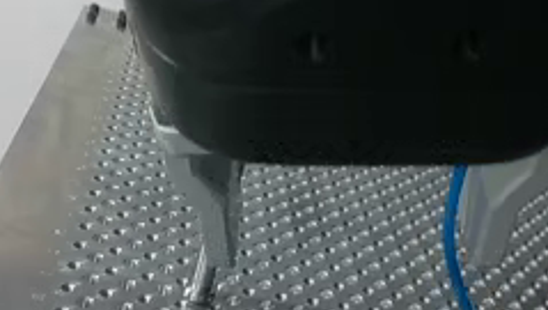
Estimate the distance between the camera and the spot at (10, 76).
129.4 cm.
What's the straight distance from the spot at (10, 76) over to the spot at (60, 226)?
95.6 cm.
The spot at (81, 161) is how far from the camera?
49.4 cm.
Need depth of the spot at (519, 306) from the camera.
47.1 cm.
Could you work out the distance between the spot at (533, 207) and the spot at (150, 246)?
37.0 cm.
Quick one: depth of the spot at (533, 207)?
62.4 cm.
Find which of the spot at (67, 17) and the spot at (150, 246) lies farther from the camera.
The spot at (67, 17).
